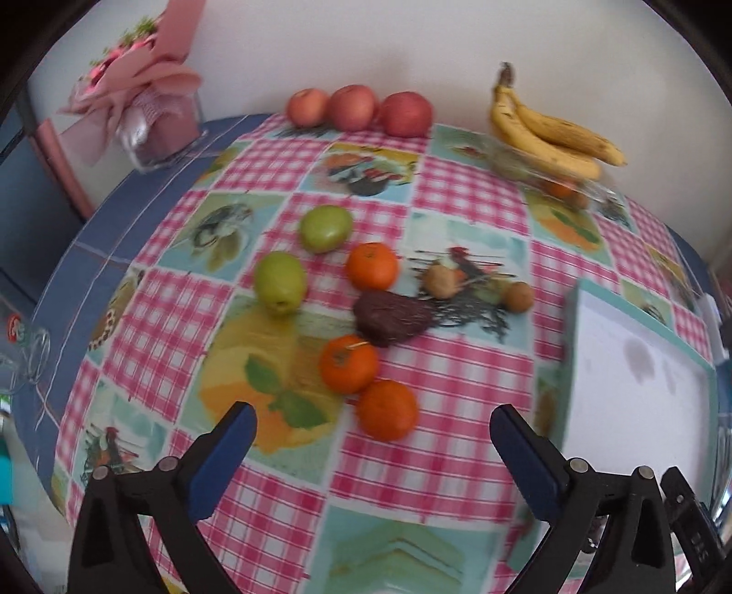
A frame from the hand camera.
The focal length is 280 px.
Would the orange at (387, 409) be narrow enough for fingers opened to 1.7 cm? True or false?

false

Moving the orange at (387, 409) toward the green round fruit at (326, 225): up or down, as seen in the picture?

up

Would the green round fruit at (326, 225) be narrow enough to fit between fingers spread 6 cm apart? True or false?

true

